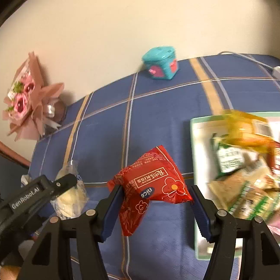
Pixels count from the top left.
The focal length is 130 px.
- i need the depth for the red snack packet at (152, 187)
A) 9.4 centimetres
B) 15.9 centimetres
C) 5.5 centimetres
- A
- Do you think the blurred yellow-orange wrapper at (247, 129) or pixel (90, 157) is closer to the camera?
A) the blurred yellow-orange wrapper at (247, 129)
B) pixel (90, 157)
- A
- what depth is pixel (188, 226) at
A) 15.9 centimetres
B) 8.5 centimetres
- A
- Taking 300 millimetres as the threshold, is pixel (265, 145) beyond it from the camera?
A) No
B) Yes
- A
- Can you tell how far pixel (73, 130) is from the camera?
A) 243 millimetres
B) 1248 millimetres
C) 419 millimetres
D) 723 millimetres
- C
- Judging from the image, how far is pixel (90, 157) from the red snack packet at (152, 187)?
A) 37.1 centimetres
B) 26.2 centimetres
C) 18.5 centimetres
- B
